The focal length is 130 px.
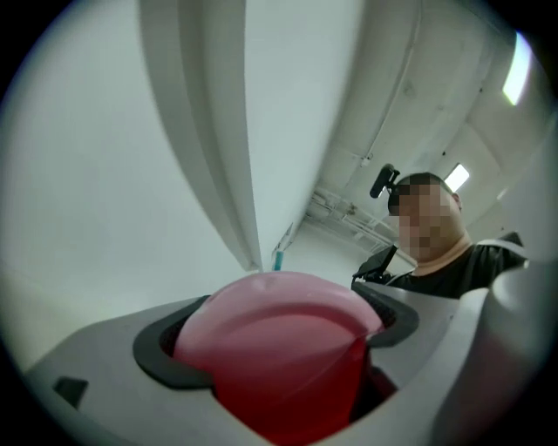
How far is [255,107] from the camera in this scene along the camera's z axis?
285 millimetres

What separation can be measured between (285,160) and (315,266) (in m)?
2.337

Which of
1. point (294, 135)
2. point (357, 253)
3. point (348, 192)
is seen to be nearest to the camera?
point (294, 135)

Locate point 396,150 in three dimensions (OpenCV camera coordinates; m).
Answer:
(1.610, -1.001, 1.357)

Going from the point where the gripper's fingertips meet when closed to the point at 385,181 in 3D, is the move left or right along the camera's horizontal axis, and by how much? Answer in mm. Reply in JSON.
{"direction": "right", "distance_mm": 305}

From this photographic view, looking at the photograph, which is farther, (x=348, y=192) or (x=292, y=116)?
(x=348, y=192)

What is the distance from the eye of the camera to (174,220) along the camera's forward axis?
0.424 m

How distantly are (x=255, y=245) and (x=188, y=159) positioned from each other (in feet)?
2.650

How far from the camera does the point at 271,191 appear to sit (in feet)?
2.242

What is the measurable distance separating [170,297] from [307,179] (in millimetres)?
1471

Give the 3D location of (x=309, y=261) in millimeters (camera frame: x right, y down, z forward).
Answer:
(559, 823, 2565)

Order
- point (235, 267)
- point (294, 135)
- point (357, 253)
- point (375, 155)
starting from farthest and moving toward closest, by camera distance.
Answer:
point (357, 253) → point (375, 155) → point (235, 267) → point (294, 135)

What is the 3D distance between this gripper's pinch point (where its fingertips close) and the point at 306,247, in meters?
2.717

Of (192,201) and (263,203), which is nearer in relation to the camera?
(192,201)

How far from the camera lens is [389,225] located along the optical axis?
86.63 inches

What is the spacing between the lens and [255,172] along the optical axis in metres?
0.466

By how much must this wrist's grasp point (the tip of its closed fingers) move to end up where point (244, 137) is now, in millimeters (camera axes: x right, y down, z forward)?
(-115, -298, 226)

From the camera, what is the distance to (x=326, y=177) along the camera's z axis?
211.4cm

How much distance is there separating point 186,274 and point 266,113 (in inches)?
33.06

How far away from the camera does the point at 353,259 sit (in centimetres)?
267.8

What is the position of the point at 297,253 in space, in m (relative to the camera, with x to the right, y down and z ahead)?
(0.334, 0.672, 2.636)

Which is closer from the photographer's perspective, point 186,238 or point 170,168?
point 170,168

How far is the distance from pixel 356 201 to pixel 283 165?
2195mm

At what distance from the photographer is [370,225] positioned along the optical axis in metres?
2.353

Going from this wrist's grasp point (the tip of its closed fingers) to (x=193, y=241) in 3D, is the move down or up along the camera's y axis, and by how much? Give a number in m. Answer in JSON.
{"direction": "down", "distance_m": 0.047}

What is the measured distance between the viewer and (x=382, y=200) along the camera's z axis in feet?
6.574

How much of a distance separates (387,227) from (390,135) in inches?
69.62
